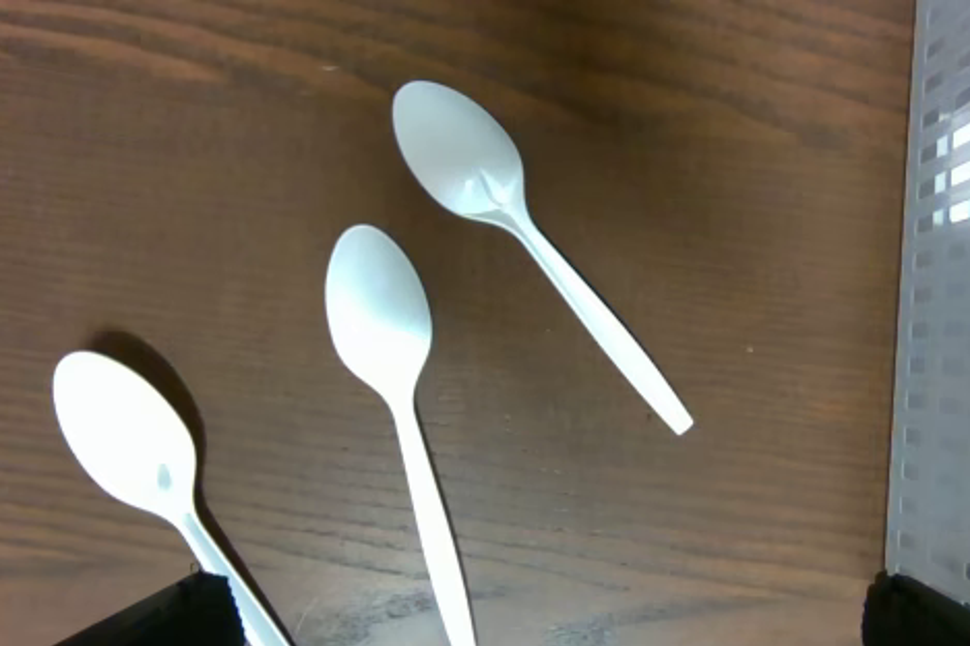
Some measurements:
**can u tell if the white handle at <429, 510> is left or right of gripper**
Left.

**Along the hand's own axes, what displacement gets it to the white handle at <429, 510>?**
Left: 4.3 cm, down: 8.7 cm, forward: 13.6 cm.

